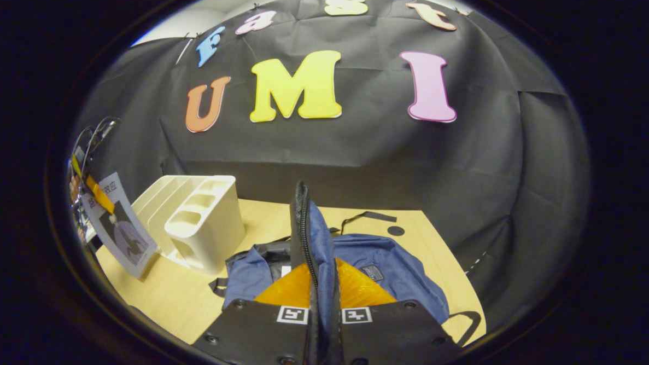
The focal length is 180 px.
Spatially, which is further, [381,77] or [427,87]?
[381,77]

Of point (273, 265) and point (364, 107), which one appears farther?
point (364, 107)

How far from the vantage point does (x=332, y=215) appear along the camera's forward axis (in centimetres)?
59.5

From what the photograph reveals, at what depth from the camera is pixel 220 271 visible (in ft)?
0.963

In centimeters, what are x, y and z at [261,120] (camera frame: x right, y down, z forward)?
(-23.8, -26.2, 58.2)

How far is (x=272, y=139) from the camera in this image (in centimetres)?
59.3

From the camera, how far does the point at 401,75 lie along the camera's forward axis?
0.413 metres

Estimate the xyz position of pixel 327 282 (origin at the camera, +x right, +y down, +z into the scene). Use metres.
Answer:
(0.002, 0.072, 0.094)

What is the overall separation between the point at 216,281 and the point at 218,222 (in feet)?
0.509

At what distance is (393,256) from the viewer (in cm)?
33.3

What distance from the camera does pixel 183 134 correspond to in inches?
26.34

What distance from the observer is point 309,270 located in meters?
0.110

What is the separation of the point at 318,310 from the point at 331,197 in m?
0.561

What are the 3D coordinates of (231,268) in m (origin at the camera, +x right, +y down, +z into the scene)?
(-0.201, 0.208, 0.287)

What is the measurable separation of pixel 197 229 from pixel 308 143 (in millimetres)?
443

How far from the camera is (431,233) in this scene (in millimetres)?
453

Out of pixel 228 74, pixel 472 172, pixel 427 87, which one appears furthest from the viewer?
pixel 228 74

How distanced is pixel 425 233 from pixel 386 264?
0.233m

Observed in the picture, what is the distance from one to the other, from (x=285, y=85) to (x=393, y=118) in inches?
15.70

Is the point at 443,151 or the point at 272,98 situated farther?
the point at 272,98

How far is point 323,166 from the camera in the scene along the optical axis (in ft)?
1.889

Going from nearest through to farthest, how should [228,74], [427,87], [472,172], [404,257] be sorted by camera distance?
[404,257] → [427,87] → [472,172] → [228,74]

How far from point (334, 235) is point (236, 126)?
59.0 cm
